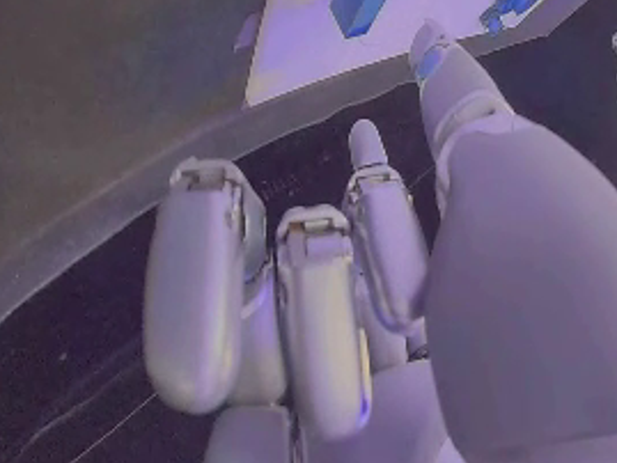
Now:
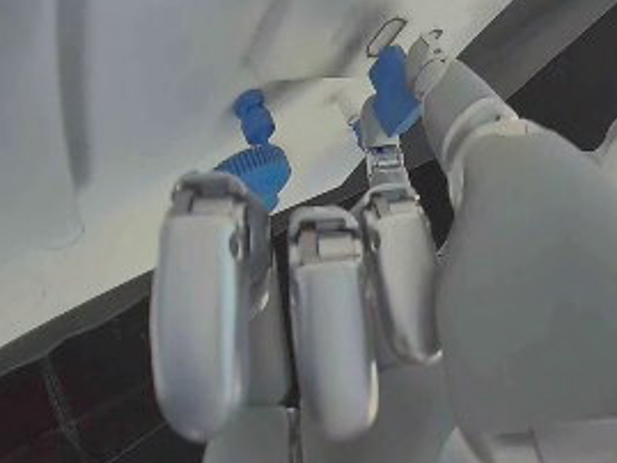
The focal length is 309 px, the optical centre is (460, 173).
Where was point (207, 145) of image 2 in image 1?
out of view
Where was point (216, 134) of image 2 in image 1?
out of view
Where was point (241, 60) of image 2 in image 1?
out of view
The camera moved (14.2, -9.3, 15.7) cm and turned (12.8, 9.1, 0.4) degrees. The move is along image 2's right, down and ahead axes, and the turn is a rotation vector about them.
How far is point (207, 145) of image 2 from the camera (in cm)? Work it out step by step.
Match in image 1: out of view, so can't triangulate
Estimated depth ≈ 11.2 cm
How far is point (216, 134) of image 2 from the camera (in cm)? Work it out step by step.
Match in image 1: out of view, so can't triangulate
Estimated depth ≈ 11.2 cm
